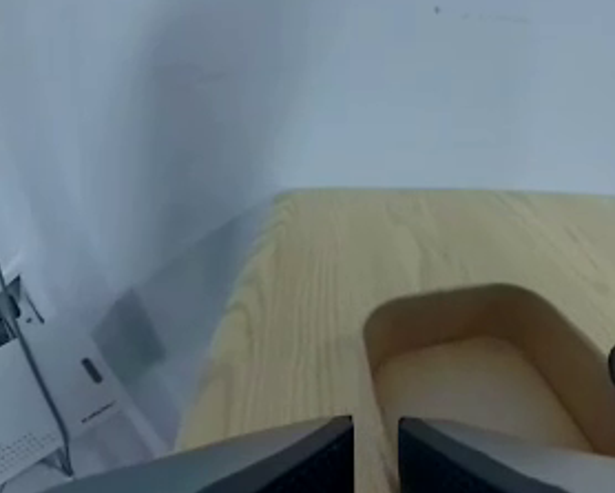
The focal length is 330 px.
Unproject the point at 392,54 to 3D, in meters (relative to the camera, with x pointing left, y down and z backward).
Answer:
(-0.098, -0.242, -0.374)

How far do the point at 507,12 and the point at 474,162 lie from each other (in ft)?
0.687

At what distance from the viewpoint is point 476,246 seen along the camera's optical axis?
1.055 feet

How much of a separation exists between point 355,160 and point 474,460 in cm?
41.9

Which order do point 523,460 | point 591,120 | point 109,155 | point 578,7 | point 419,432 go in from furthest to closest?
1. point 109,155
2. point 591,120
3. point 578,7
4. point 419,432
5. point 523,460

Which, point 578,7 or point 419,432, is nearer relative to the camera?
point 419,432

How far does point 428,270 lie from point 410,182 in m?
0.200

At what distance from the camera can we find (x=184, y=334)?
0.635 meters

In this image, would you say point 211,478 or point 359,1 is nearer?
point 211,478

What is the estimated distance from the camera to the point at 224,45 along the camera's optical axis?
0.392m

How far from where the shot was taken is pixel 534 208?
1.266 ft

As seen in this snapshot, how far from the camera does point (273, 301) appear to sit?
276 millimetres

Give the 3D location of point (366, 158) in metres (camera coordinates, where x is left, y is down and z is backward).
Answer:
(-0.078, -0.122, -0.444)

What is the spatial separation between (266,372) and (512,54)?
46.2 cm

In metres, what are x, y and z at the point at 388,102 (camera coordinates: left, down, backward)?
(-0.099, -0.188, -0.404)

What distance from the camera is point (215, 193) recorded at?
0.492 m

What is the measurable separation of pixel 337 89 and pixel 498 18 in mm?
230

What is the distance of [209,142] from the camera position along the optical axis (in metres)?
0.456

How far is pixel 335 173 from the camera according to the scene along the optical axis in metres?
0.460

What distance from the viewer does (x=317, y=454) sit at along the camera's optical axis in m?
0.082

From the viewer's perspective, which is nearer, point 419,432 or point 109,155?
point 419,432

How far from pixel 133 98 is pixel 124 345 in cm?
48.4

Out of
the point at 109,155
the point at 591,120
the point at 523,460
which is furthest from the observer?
the point at 109,155
